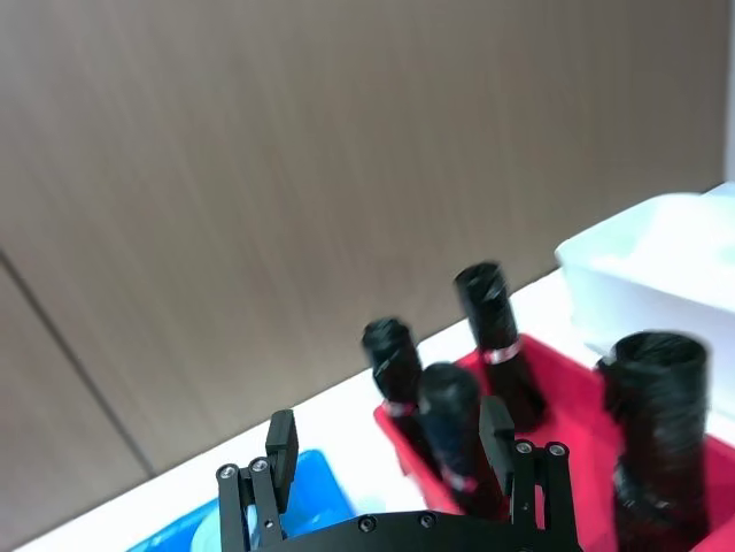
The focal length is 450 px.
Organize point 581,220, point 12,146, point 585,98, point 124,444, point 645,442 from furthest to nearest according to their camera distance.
1. point 581,220
2. point 585,98
3. point 124,444
4. point 12,146
5. point 645,442

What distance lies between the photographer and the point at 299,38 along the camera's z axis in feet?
1.49

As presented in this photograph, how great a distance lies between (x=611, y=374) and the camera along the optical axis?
0.837 feet

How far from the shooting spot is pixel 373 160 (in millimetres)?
521

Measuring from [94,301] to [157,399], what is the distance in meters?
0.13

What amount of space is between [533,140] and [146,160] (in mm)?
472

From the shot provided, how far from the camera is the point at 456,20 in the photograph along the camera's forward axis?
0.51 m

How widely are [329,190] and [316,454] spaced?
27.7cm

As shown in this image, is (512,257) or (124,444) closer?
(124,444)

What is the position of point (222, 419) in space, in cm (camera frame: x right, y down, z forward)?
(-17.4, 17.5, 53.0)

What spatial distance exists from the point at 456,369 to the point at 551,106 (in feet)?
1.53

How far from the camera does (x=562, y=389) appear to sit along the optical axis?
0.41 meters

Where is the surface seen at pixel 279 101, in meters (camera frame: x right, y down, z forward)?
(-0.093, -0.172, 0.462)

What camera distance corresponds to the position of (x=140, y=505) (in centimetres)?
48.3

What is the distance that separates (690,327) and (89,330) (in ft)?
1.81

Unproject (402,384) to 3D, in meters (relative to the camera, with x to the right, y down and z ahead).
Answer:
(0.026, 0.090, 0.355)

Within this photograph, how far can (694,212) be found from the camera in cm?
52.1

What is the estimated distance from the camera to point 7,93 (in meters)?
0.37

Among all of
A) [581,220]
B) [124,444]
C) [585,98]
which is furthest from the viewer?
[581,220]

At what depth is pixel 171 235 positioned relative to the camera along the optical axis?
455mm

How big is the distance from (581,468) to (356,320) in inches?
11.50

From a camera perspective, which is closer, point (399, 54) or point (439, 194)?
point (399, 54)

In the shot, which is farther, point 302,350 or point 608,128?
point 608,128
